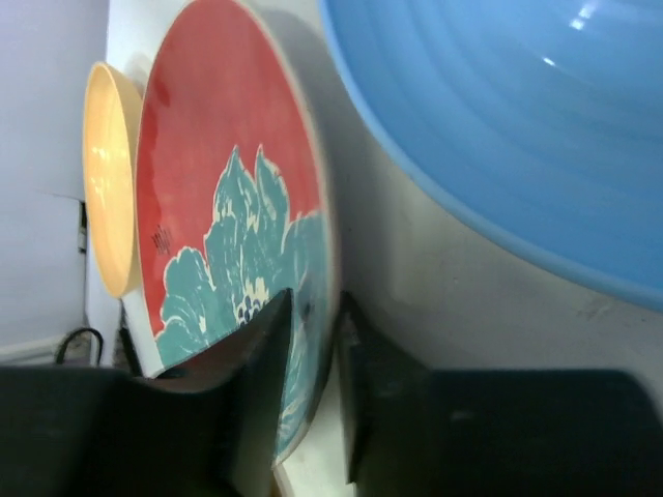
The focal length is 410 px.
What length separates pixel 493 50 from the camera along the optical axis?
8.9 cm

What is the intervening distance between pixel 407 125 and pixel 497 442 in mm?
79

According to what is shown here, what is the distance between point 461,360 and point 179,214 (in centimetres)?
19.1

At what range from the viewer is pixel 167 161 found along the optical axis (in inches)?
9.53

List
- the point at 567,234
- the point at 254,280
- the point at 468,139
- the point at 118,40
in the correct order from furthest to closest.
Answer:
1. the point at 118,40
2. the point at 254,280
3. the point at 468,139
4. the point at 567,234

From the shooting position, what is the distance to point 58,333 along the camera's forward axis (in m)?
0.717

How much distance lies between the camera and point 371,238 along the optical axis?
133 millimetres

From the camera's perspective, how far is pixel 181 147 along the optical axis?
0.747ft

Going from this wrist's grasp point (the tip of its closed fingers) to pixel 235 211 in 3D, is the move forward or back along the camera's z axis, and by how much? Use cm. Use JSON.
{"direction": "forward", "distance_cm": 4.0}

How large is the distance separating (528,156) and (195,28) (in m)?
0.164

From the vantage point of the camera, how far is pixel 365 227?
0.135 m

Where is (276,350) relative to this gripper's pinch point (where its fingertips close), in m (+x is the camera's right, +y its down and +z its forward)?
(-0.010, 0.012, -0.030)

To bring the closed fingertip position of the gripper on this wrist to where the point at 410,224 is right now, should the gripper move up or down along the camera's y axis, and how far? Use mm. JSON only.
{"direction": "up", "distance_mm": 26}

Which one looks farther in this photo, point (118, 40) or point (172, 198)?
point (118, 40)

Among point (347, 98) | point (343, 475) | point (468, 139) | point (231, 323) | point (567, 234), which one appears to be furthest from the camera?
point (231, 323)

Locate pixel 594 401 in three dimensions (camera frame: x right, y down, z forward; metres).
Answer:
(0.021, 0.012, 0.032)

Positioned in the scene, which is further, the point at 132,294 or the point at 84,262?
the point at 84,262

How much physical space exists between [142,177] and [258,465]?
217 mm

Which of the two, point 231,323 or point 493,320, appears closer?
point 493,320

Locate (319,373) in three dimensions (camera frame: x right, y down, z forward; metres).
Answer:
(-0.004, 0.040, 0.135)

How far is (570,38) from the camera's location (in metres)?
0.078

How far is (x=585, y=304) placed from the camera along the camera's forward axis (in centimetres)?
8.4

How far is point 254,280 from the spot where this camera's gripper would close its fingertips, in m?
0.043

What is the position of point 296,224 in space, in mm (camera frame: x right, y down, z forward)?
(-13, -11, 150)

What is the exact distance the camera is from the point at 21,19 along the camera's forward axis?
1.348ft

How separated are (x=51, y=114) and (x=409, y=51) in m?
0.536

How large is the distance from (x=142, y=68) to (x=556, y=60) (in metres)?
0.332
